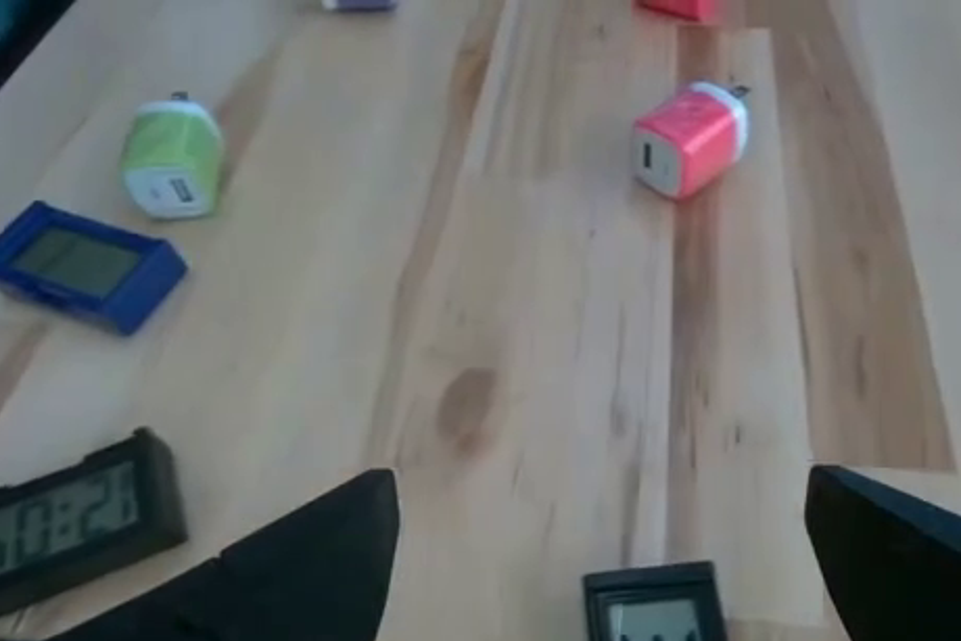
After a 90-degree counterclockwise rotation of the image, is the pink charger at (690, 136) positioned below or above the blue display?
Answer:
above
If the blue display shifted slightly left in the frame, would the horizontal distance between the blue display and the pink charger shrink?
Answer:
no
